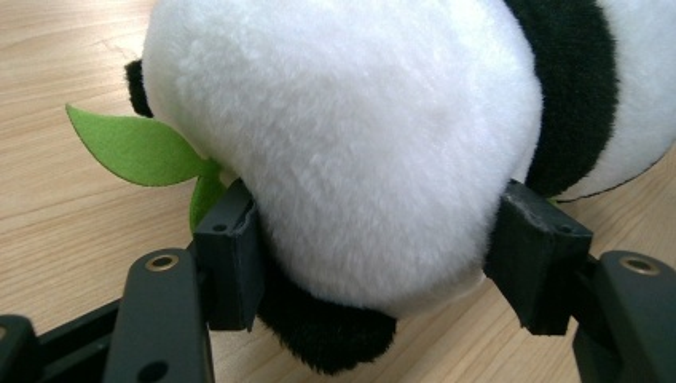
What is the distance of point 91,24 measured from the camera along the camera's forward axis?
0.751 ft

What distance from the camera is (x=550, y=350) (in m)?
0.148

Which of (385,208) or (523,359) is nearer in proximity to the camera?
(385,208)

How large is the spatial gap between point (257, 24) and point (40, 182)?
0.442ft

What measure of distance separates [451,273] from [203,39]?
0.092m

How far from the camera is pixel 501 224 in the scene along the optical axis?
8.3 centimetres

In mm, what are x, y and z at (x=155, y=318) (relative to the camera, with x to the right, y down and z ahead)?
(-30, 20, 55)

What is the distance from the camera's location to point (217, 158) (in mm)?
91

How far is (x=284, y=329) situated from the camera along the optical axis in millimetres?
83

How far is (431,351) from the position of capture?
138 mm

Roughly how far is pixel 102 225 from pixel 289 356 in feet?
0.313

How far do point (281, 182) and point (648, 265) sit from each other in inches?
3.10

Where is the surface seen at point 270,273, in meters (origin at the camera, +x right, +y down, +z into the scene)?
(-0.018, 0.021, 0.089)

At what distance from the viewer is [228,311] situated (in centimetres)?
7.4

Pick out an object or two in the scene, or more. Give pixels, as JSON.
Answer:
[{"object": "green felt leaf", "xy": [136, 147]}]

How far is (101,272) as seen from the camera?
0.134 m

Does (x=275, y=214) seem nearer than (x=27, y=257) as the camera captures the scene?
Yes
